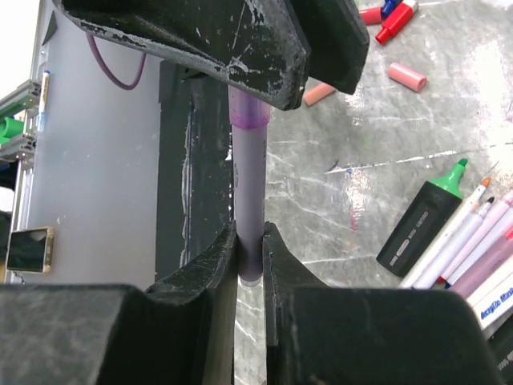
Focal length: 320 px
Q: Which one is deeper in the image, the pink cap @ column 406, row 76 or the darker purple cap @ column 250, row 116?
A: the pink cap
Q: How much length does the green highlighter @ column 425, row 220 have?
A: about 10.0 cm
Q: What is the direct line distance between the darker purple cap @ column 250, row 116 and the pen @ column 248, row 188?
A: about 3.0 cm
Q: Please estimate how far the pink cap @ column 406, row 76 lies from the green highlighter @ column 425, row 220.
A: about 12.0 cm
